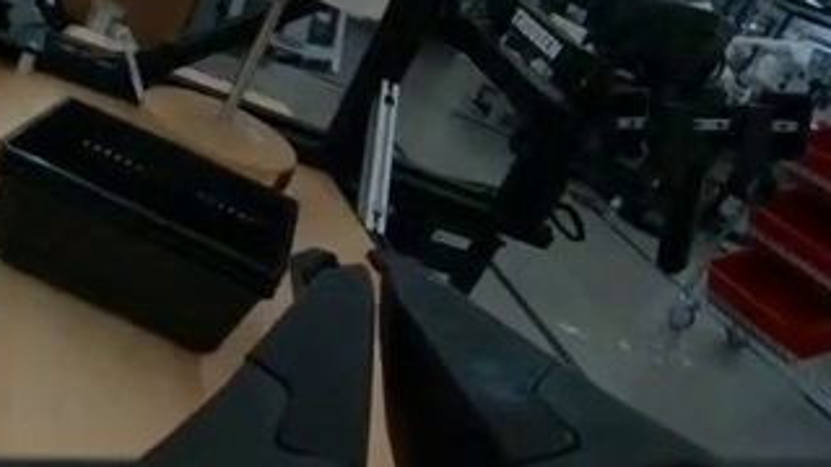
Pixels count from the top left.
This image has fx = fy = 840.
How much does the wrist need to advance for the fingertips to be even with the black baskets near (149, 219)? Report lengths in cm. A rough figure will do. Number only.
29
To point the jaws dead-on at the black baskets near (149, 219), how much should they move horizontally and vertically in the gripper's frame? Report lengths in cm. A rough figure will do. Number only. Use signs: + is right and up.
(-9, -12)
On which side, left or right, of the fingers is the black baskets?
left
